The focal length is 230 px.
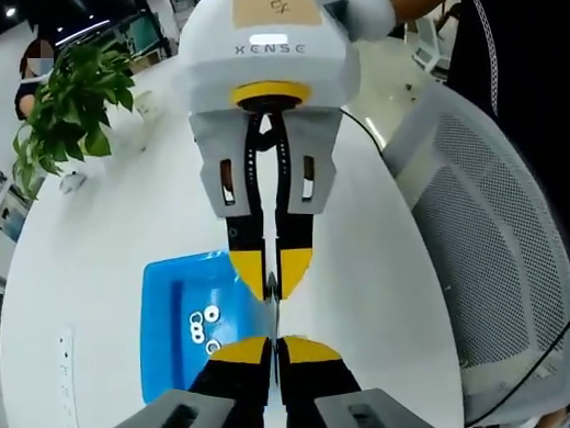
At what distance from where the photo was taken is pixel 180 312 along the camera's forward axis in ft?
0.811

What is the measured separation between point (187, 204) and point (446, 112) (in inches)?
16.40

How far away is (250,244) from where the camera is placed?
5.50 inches

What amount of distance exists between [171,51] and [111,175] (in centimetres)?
139.7

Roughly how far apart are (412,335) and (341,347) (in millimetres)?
84

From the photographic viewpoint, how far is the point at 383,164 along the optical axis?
347 mm

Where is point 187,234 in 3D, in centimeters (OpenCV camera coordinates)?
(-14.1, 2.8, 31.5)

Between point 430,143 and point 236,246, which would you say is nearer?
point 236,246

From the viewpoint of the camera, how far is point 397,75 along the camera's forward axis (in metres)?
2.044

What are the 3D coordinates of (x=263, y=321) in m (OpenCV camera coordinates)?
(-0.023, 0.118, 0.237)

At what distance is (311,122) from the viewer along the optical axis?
11.9 cm

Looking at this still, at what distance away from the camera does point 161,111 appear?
0.587 metres

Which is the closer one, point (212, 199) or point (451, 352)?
point (212, 199)

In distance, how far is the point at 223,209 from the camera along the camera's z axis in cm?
13.3

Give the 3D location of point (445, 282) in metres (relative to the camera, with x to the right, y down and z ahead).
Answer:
(0.245, 0.097, 0.278)

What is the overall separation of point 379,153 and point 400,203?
0.351 feet

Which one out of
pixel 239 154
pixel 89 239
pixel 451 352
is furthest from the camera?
pixel 89 239

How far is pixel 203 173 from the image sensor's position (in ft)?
0.415

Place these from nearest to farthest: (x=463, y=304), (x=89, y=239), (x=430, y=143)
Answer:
(x=463, y=304), (x=430, y=143), (x=89, y=239)

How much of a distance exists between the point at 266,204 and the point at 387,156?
0.707 ft

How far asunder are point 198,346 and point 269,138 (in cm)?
23.2

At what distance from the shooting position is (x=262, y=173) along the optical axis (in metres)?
0.363

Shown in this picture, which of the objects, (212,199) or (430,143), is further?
(430,143)
